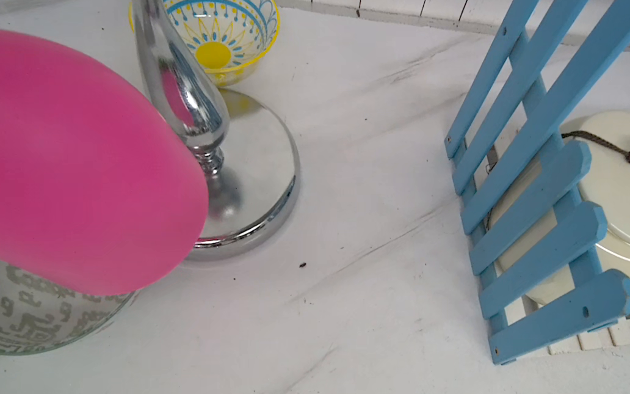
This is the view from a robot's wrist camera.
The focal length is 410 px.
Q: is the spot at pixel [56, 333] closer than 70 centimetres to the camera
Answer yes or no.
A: yes
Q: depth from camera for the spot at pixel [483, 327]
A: I'd say 32.0 centimetres.
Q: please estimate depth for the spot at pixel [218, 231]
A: It's roughly 32.4 centimetres from the lens.
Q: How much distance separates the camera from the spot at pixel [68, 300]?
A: 30.4 centimetres.
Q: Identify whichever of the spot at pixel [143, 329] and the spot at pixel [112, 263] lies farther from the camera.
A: Probably the spot at pixel [143, 329].
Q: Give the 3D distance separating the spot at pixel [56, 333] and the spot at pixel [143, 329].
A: It comes to 4.9 centimetres.
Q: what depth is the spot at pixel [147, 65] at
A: I'd estimate 24.9 centimetres.
